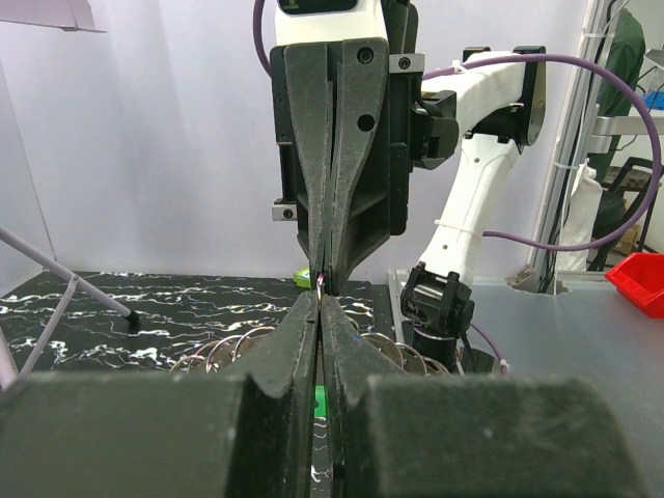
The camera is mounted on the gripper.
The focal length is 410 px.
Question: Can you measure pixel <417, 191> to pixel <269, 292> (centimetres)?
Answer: Estimated: 34.4 centimetres.

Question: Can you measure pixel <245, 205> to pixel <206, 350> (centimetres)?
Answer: Estimated: 30.3 centimetres.

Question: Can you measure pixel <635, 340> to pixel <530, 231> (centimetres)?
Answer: Estimated: 25.3 centimetres.

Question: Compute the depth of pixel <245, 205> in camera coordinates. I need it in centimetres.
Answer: That's 80.3 centimetres.

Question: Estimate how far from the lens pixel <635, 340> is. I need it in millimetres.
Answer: Looks like 649 millimetres.

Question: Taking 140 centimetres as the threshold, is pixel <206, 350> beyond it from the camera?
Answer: no

